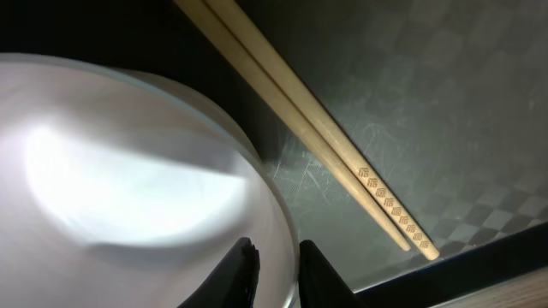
Between pixel x=336, y=284 and pixel x=65, y=169, the greater distance from the camera belongs to pixel x=65, y=169.
Of pixel x=196, y=293 and pixel x=125, y=281, the camera is farther from pixel x=125, y=281.
Judging by eye, pixel x=10, y=251 is 107 mm from the camera.
The distance between the lens and pixel x=240, y=115 is 108 mm.
The estimated depth of pixel x=262, y=60 from the camera is 98 mm.
The 3D distance between pixel x=10, y=251 and pixel x=240, y=115 comes to 103 mm.
The distance of pixel x=196, y=293 from pixel x=125, y=281 is about 88 mm.
